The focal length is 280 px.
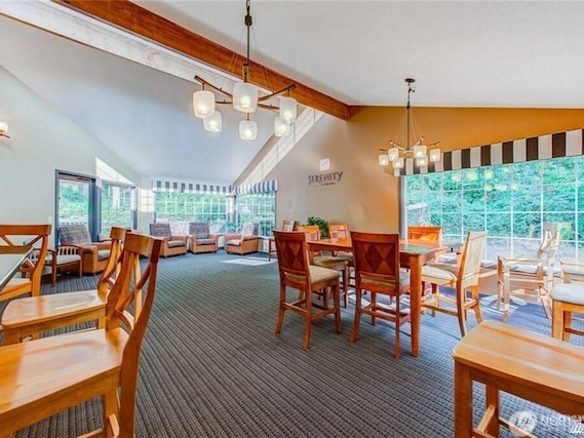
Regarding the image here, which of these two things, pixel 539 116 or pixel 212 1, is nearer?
pixel 212 1

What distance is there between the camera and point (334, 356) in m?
2.27

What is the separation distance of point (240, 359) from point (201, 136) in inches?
238

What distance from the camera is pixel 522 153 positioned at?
140 inches

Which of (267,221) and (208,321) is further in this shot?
(267,221)

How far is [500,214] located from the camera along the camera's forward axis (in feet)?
12.9

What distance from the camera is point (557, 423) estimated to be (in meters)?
1.56

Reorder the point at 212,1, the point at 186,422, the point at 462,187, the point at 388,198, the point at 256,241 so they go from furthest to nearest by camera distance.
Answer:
the point at 256,241, the point at 388,198, the point at 462,187, the point at 212,1, the point at 186,422

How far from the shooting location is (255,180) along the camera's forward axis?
868cm

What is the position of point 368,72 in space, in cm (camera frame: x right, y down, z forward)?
(95, -181, 340)

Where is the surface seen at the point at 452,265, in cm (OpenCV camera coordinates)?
(230, 66, 397)

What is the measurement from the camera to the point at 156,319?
3.05m

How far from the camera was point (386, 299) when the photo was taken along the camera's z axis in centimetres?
377

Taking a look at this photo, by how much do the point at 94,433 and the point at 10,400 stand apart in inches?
16.7

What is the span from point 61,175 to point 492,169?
23.6 feet

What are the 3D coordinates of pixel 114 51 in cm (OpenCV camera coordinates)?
(-246, -232, 380)

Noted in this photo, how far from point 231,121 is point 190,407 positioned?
6189mm

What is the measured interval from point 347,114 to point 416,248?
12.9ft

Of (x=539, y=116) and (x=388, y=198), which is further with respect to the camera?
(x=388, y=198)

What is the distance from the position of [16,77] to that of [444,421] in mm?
6498

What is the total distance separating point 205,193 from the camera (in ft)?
29.8

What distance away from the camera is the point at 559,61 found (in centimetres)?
214

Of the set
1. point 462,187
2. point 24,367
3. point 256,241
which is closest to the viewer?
point 24,367
